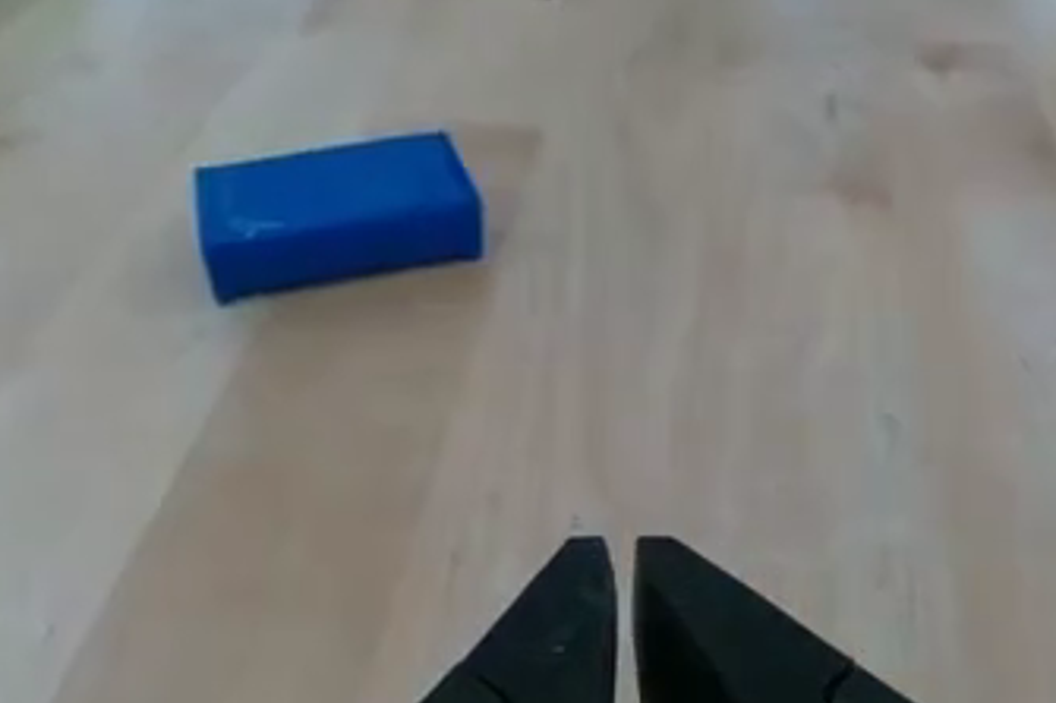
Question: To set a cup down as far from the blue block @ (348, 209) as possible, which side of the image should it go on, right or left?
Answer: right

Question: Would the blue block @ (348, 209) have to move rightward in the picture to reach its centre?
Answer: yes

